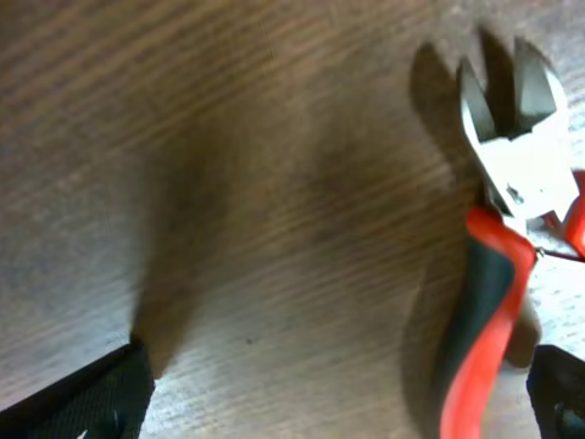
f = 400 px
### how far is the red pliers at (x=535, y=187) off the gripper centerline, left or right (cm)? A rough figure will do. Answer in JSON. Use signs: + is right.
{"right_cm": 4}

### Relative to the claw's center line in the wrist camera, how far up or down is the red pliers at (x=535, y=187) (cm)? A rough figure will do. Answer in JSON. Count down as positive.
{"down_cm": -5}

